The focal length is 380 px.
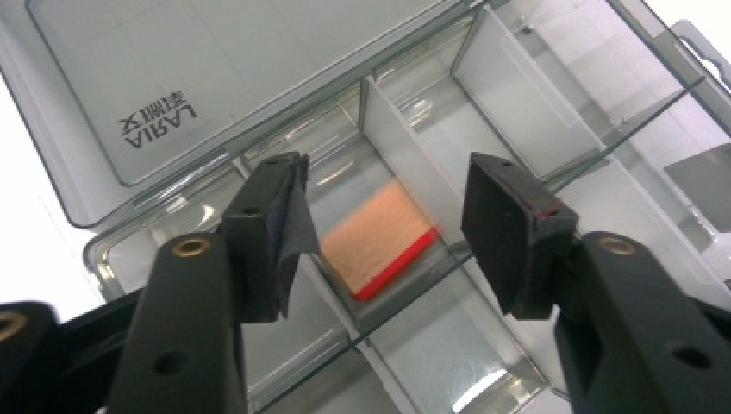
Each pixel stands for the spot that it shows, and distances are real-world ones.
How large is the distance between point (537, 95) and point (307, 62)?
95 mm

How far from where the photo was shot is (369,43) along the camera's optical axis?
0.166 m

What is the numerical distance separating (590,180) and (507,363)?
0.243 feet

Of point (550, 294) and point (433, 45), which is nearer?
point (550, 294)

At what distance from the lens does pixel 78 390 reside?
0.059 meters

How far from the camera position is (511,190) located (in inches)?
2.83

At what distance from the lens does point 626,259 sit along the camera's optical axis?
0.062 meters

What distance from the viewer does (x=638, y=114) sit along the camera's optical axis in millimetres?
164

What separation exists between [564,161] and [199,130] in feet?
0.433

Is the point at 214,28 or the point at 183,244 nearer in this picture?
the point at 183,244

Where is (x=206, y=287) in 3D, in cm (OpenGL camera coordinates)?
(-2.6, -1.3, -6.1)

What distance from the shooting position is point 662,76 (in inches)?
5.37

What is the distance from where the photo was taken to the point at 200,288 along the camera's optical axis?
0.060 metres

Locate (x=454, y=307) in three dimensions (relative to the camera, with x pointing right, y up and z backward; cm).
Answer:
(3.4, -3.9, -14.5)

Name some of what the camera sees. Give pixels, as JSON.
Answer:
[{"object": "clear grey plastic compartment box", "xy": [535, 111]}]

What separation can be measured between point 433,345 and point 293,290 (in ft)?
0.187

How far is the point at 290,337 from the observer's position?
140 mm

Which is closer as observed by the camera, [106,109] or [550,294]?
[550,294]
